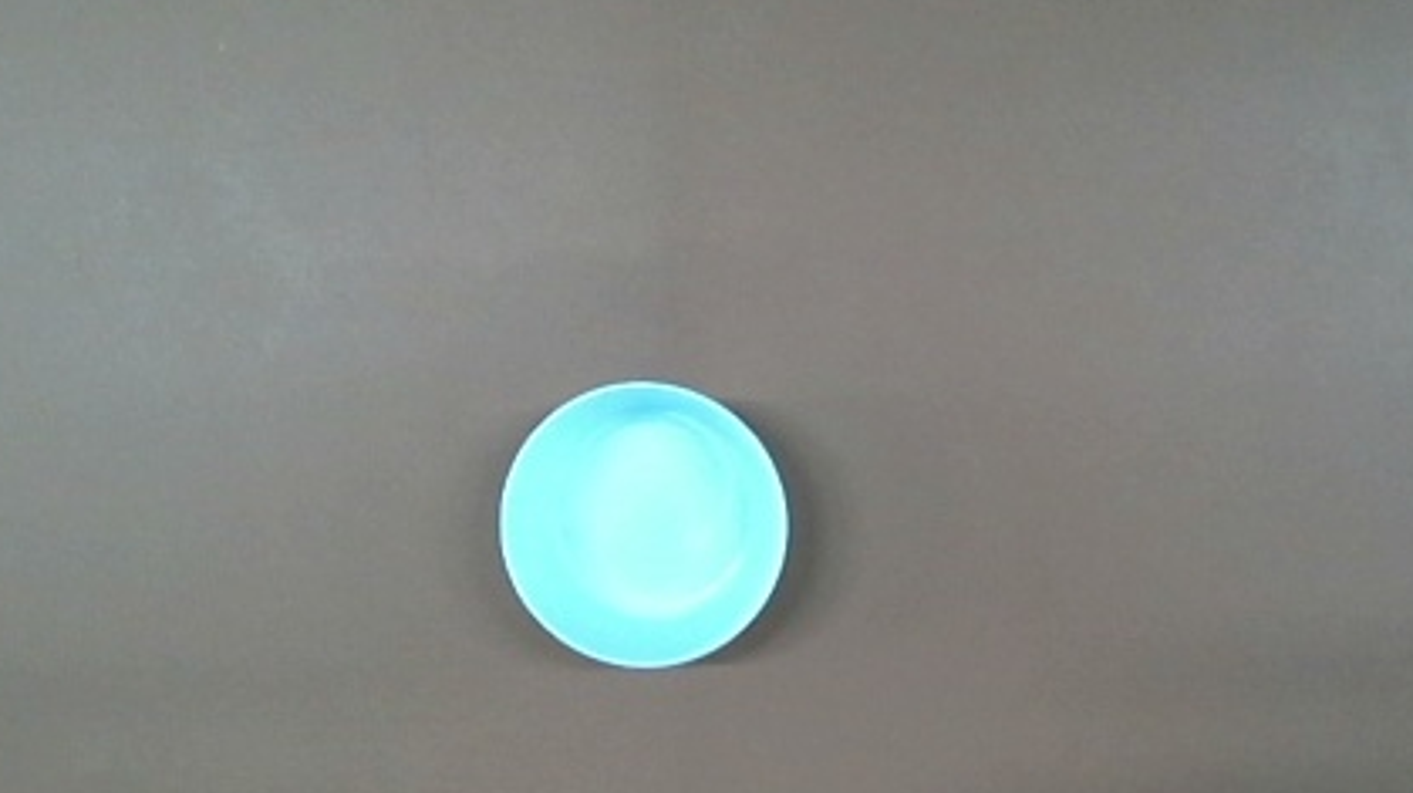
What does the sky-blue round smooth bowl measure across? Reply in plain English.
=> Side to side, the width of the sky-blue round smooth bowl is about 0.123 m.
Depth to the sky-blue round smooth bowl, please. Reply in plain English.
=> The distance from the camera to the sky-blue round smooth bowl is 0.581 m.
